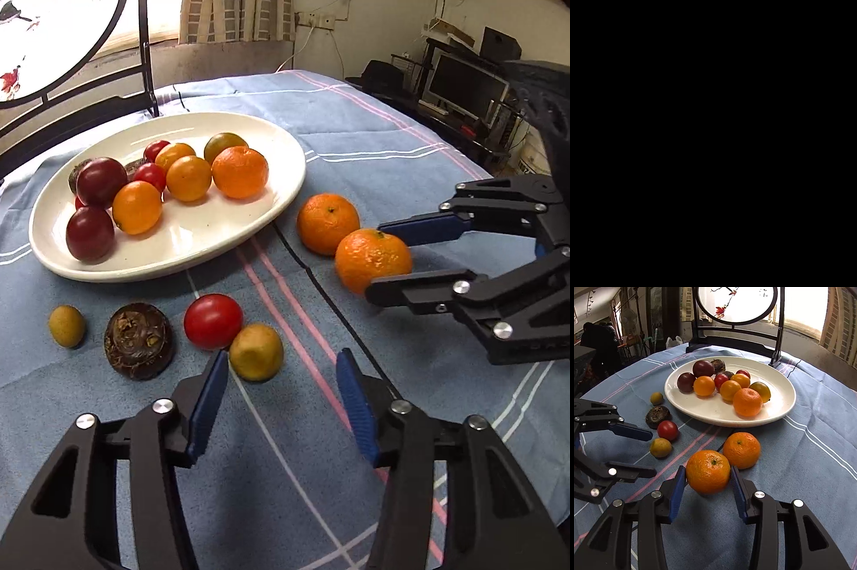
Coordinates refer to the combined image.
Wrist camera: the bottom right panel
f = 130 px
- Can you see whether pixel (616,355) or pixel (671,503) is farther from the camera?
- pixel (616,355)
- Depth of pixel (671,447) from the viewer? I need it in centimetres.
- approx. 17 cm
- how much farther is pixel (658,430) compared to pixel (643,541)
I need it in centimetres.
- approx. 14 cm
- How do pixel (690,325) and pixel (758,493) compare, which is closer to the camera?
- pixel (758,493)
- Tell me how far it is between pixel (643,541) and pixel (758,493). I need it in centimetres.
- approx. 7 cm
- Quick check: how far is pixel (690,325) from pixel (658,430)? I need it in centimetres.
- approx. 164 cm
